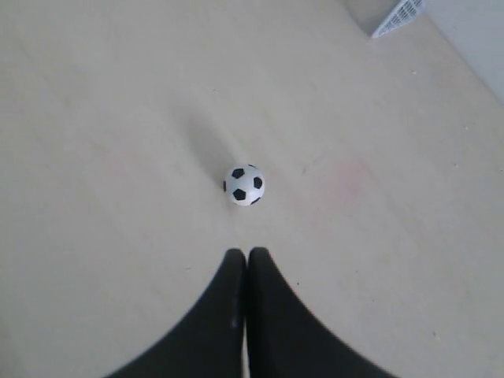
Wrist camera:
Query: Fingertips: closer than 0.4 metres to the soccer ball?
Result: Yes.
